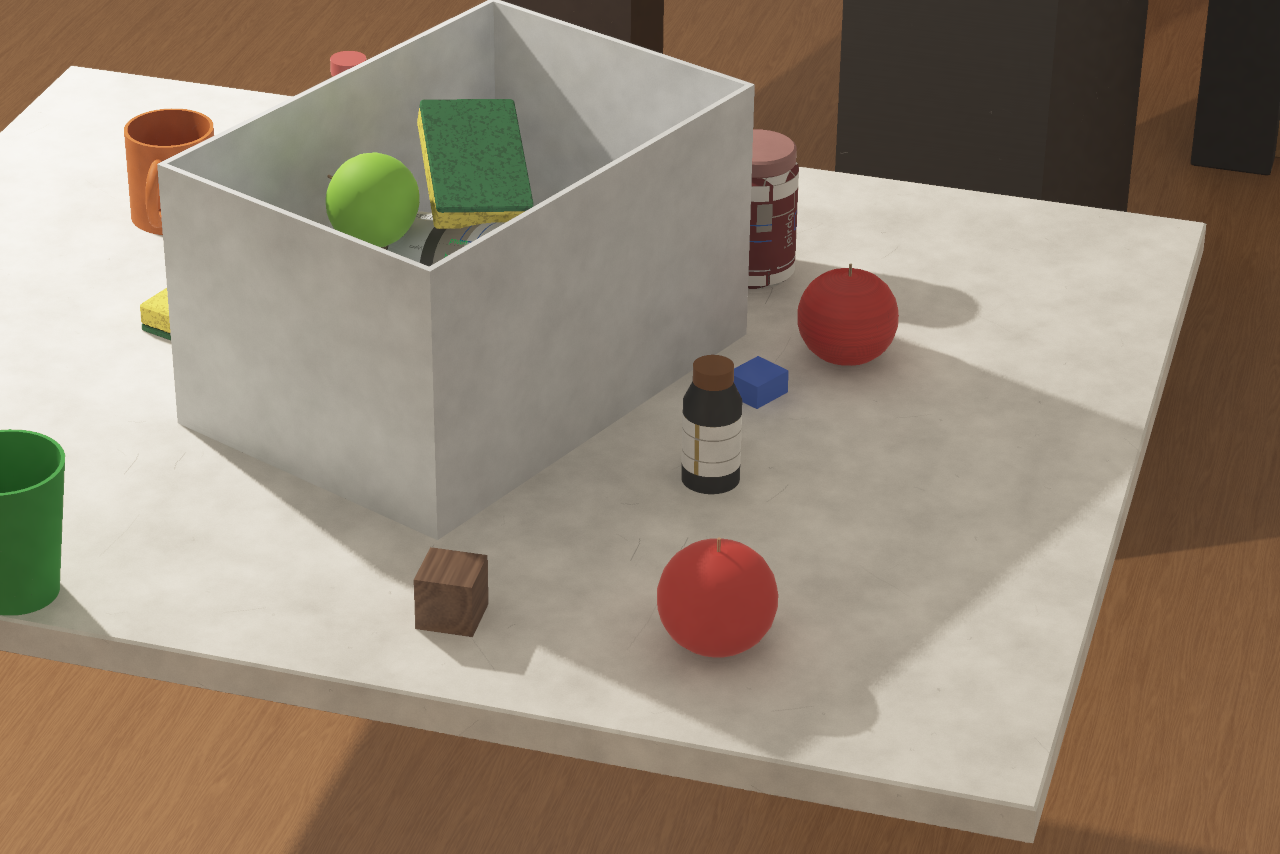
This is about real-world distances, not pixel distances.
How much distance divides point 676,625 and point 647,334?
0.352m

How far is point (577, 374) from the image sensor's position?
7.610ft

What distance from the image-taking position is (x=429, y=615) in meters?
2.140

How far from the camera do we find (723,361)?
2.270 metres

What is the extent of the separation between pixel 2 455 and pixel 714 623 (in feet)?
1.680

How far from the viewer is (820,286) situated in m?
2.431

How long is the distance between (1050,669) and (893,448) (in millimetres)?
295

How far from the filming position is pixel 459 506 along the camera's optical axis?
2.251m

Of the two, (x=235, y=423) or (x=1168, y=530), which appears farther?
(x=1168, y=530)

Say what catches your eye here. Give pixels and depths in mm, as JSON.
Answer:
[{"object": "block", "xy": [760, 381], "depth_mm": 2399}]

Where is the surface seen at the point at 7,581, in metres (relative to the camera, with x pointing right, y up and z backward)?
(-0.433, -0.106, -2.138)

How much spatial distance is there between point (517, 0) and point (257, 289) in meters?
1.702

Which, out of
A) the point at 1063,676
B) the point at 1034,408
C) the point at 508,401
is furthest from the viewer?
the point at 1034,408

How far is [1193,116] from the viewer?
4.594 meters

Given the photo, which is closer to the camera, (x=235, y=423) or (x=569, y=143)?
(x=235, y=423)

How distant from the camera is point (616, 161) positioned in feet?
7.455

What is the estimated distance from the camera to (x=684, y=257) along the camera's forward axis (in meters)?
2.387

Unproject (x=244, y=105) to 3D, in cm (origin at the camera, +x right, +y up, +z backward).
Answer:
(-36.1, 29.3, -284.9)
